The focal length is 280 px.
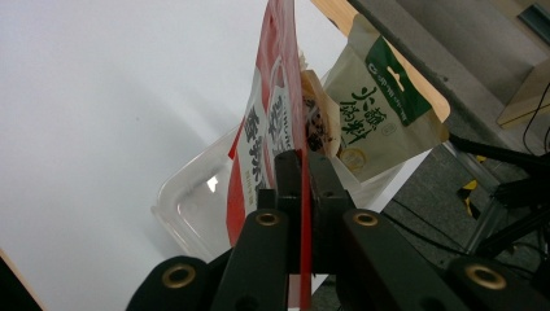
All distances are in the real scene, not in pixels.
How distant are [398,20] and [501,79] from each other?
2.040ft

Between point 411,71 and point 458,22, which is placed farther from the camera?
point 458,22

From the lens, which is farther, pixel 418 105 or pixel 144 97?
pixel 144 97

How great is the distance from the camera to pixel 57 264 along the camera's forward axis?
25.8 cm

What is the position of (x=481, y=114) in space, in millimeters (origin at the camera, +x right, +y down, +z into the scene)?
(993, -194, 1336)

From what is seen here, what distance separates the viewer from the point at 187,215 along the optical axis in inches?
11.86

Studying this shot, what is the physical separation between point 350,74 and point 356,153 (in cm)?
8.3

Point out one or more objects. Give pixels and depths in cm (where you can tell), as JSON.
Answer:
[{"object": "container", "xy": [188, 207], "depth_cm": 30.4}, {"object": "green-and-beige packet", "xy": [372, 110], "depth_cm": 27.8}, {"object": "red packet", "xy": [260, 141]}]

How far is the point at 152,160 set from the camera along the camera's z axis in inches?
12.27

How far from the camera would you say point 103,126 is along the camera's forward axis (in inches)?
12.19

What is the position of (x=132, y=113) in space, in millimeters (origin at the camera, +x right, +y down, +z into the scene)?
(-163, -48, 323)

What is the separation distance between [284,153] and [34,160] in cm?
29.8

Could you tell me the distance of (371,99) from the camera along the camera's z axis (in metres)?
0.276

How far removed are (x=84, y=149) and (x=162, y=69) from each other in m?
0.131

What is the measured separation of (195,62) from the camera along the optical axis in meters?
0.365

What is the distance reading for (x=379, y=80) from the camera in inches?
10.25

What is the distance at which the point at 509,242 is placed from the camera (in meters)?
1.050

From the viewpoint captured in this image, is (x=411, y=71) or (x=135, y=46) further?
(x=411, y=71)
